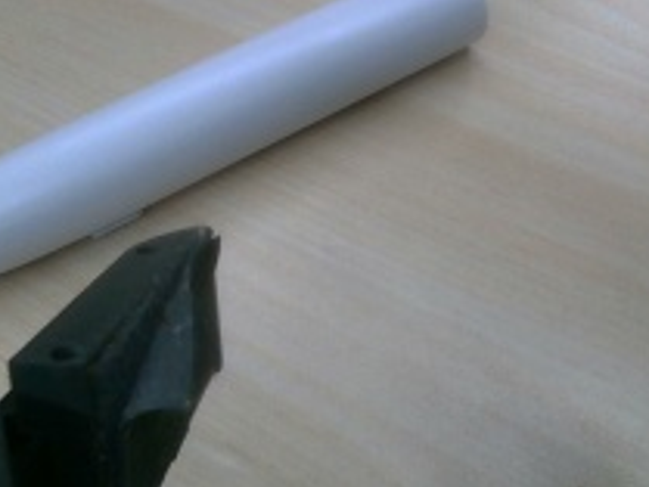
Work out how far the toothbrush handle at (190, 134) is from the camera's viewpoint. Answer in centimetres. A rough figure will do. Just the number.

16

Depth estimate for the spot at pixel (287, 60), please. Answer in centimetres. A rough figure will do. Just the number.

17

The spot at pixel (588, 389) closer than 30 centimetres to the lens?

Yes.

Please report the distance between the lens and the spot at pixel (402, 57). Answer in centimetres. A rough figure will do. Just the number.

17

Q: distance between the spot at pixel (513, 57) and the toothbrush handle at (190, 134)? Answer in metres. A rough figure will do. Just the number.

0.09

